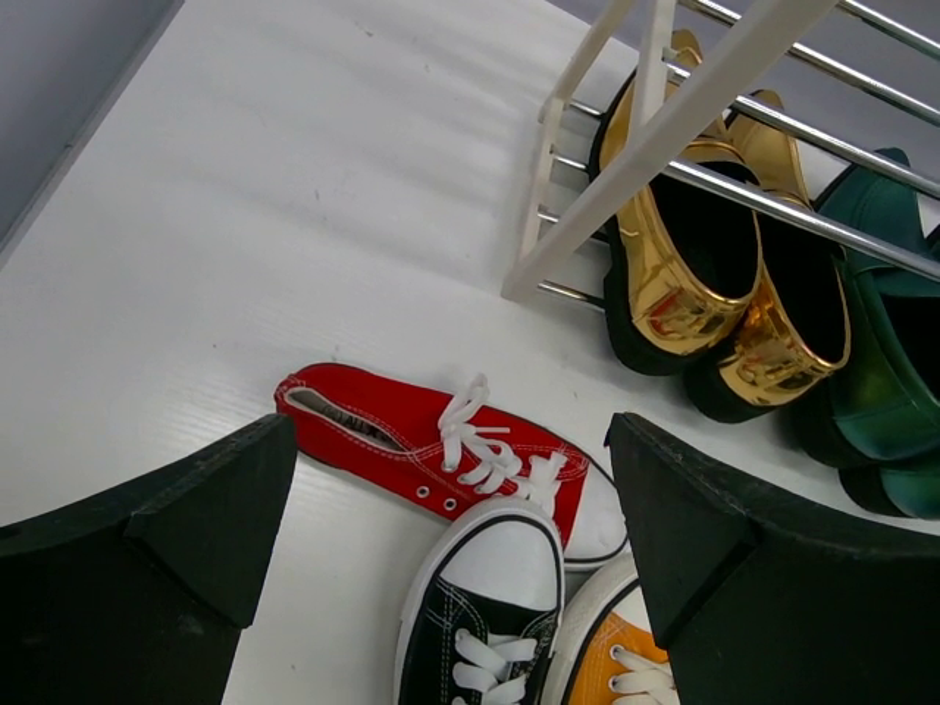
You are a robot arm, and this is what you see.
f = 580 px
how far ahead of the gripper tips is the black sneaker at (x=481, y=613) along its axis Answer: 1 centimetre.
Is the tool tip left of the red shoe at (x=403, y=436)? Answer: Nope.
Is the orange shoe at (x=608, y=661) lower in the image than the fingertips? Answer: Yep.
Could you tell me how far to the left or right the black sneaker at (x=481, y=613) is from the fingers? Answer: 1 centimetre to the right.
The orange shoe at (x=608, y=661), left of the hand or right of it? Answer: Right.
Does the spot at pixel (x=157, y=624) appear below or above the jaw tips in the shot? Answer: The spot at pixel (x=157, y=624) appears below the jaw tips in the shot.
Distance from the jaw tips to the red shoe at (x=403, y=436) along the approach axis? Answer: 10 centimetres.
